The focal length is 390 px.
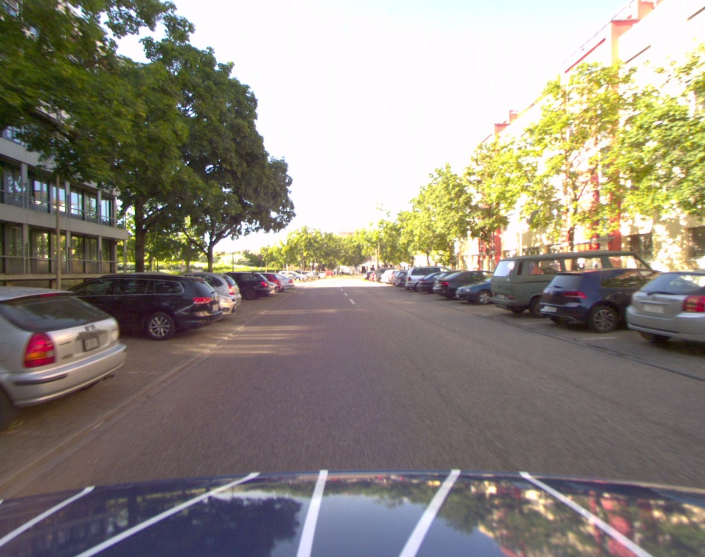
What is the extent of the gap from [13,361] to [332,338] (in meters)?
6.73

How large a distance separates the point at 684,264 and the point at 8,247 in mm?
36300

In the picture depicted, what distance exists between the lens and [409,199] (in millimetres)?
52859

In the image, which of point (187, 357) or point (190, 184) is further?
point (190, 184)

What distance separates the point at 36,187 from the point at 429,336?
31.5 metres

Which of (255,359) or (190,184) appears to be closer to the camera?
(255,359)

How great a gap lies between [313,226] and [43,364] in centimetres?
7570

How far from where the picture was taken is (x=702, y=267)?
1960 cm

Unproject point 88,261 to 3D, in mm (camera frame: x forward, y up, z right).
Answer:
(28807, 1327, -20722)

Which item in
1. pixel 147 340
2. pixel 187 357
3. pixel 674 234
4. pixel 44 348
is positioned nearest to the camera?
pixel 44 348

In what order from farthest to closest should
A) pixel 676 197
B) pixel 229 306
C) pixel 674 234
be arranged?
1. pixel 674 234
2. pixel 676 197
3. pixel 229 306

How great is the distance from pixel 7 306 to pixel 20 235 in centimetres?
2495

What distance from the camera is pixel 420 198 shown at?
51.3m

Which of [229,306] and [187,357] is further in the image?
[229,306]

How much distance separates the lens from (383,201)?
5882 cm

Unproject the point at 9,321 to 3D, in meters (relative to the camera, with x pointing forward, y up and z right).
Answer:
(3.65, -0.43, -3.45)

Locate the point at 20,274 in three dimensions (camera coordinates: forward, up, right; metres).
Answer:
(20.78, 0.26, -19.00)

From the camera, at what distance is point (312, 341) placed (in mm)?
9154

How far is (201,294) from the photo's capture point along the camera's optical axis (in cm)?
882

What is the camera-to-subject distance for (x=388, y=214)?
5915cm

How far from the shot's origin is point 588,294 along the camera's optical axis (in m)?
9.34

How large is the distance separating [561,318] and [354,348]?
498cm

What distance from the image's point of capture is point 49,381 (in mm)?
3567
